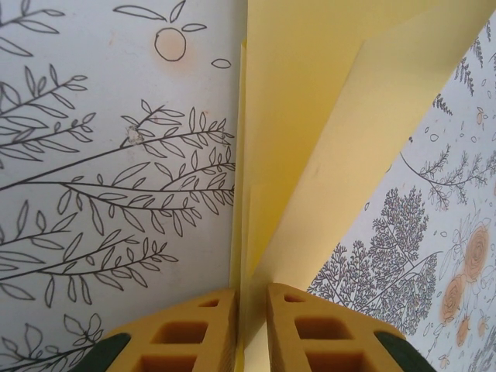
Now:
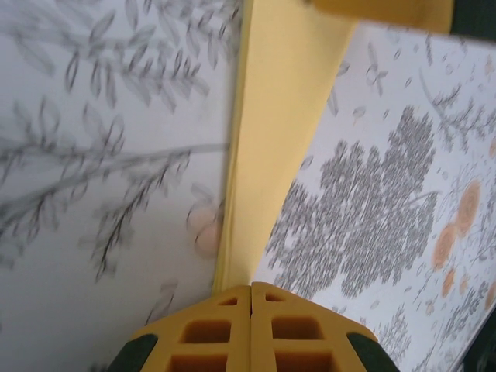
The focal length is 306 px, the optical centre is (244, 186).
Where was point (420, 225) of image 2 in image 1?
[421, 290]
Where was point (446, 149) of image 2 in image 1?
[442, 210]
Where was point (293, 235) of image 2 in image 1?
hidden
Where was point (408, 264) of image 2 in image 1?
[412, 330]
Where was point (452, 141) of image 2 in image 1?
[447, 199]
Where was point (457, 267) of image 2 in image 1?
[472, 313]
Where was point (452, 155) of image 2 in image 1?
[450, 212]
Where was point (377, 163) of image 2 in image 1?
[362, 253]
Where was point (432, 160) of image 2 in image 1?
[426, 225]
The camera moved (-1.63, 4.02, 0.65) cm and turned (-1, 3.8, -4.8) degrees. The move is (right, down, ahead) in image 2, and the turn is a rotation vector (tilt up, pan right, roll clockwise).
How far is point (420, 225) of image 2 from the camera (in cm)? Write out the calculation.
In image 1: (421, 290)
Lens distortion: small
With the camera's turn undone = (421, 290) rotated by (1, -3.8, 4.8) degrees = (385, 294)
Shift in y = 294 - 225 = 69 px
Pixels from centre = 294 - 186 = 108 px
Depth = (focal length * move down - pixels from centre * move ahead) / shift = (306 * 4.02 - 108 * 0.65) / 69 = (1230.12 - 70.2) / 69 = 1159.92 / 69 = 16.8 cm
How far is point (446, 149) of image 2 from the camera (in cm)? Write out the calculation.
In image 1: (442, 210)
Lens distortion: small
With the camera's turn undone = (442, 210) rotated by (1, -3.8, 4.8) degrees = (412, 219)
Shift in y = 219 - 149 = 70 px
Pixels from centre = 219 - 186 = 33 px
Depth = (focal length * move down - pixels from centre * move ahead) / shift = (306 * 4.02 - 33 * 0.65) / 70 = (1230.12 - 21.45) / 70 = 1208.67 / 70 = 17.3 cm
